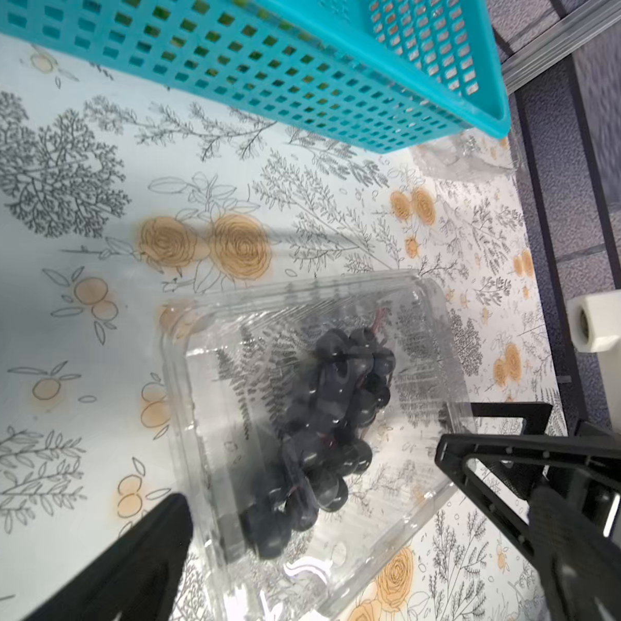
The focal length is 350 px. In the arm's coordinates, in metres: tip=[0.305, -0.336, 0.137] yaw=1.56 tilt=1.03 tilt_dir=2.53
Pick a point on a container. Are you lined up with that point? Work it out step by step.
Container: at (238, 341)
Going straight down, the gripper lands at: (195, 472)
Gap right in the image ≈ 0.014 m
Gap up in the image ≈ 0.064 m
Image right, in the arm's axes = (cos(yaw), sin(yaw)) = (cos(1.56), sin(1.56)) = (0.011, 1.000)
Image up, in the arm's axes = (-sin(yaw), cos(yaw)) = (-1.000, 0.011)
Move = gap right × image right + gap up × image up = 0.014 × (0.011, 1.000) + 0.064 × (-1.000, 0.011) = (-0.064, 0.015) m
Goal = tip + move = (0.305, -0.336) + (-0.064, 0.015) = (0.241, -0.321) m
Distance to move = √((-0.064)² + 0.015²) = 0.066 m
Lined up (within 0.02 m)? 0.066 ≥ 0.02, so no
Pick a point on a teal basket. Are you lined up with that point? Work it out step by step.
Teal basket: at (321, 80)
Going straight down, the gripper lands at: (195, 472)
Gap right in the image ≈ 0.016 m
Gap up in the image ≈ 0.193 m
Image right, in the arm's axes = (cos(yaw), sin(yaw)) = (cos(1.56), sin(1.56)) = (0.011, 1.000)
Image up, in the arm's axes = (-sin(yaw), cos(yaw)) = (-1.000, 0.011)
Move = gap right × image right + gap up × image up = 0.016 × (0.011, 1.000) + 0.193 × (-1.000, 0.011) = (-0.193, 0.018) m
Goal = tip + move = (0.305, -0.336) + (-0.193, 0.018) = (0.112, -0.318) m
Distance to move = √((-0.193)² + 0.018²) = 0.194 m
Lined up (within 0.02 m)? 0.194 ≥ 0.02, so no
